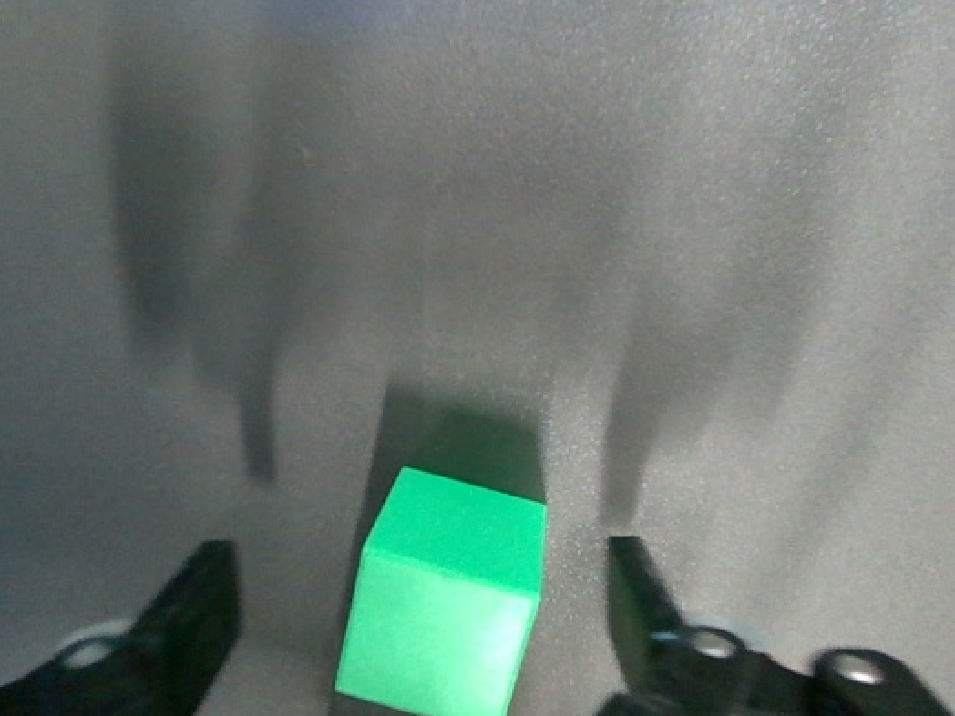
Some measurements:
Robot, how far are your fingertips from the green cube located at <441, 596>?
The gap is 4cm.

